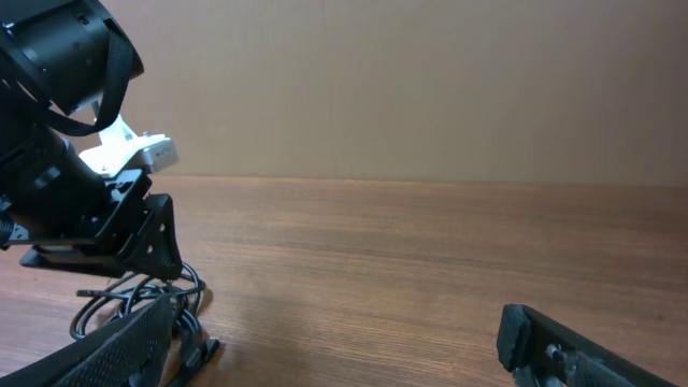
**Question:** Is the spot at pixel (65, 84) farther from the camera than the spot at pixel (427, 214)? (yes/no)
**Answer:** No

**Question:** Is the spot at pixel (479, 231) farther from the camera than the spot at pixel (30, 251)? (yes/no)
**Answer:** Yes

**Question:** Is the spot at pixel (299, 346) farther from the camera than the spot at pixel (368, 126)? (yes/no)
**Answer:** No

